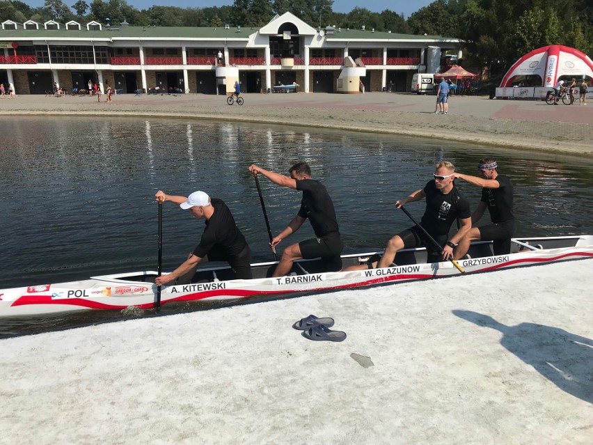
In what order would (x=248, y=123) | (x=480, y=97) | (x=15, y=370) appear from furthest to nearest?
(x=480, y=97)
(x=248, y=123)
(x=15, y=370)

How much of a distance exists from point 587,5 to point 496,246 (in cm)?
7040

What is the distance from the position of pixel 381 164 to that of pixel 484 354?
1457cm

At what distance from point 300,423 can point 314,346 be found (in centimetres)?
139

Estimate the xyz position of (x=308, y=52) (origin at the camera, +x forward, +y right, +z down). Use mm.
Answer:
(59688, 1489, -20754)

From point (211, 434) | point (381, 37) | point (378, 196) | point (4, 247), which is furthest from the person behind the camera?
point (381, 37)

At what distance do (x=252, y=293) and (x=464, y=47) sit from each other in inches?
2239

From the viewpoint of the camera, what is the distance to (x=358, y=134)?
28.9m

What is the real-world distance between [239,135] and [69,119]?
17.9 metres

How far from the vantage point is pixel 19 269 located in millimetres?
9492

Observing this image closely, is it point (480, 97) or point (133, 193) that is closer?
point (133, 193)

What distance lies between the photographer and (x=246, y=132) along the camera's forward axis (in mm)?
29906

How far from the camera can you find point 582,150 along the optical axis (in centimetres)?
2197

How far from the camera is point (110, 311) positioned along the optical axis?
7789 millimetres

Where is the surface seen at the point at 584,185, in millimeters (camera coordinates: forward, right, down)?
(16469, 9704, -1244)

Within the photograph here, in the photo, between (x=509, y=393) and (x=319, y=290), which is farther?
(x=319, y=290)

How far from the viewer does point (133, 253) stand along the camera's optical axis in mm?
10375

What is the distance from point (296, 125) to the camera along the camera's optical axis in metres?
32.8

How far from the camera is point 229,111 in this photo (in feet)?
125

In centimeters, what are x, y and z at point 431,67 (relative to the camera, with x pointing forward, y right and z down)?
(6059, 1671, -1926)

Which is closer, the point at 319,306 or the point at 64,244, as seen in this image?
the point at 319,306

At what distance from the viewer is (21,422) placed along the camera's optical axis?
444 cm

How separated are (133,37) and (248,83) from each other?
14688mm
